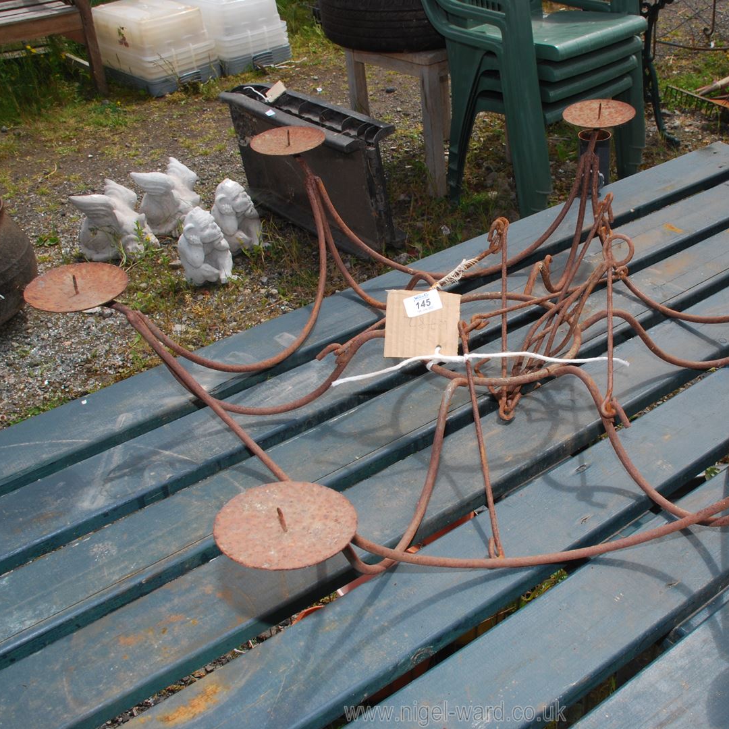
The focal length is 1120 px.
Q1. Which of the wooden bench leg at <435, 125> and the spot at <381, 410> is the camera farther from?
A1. The wooden bench leg at <435, 125>

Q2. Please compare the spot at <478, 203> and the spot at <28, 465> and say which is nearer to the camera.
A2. The spot at <28, 465>

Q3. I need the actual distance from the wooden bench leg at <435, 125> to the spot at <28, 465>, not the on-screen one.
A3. 6.1 feet

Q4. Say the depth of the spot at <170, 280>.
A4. 10.1 feet

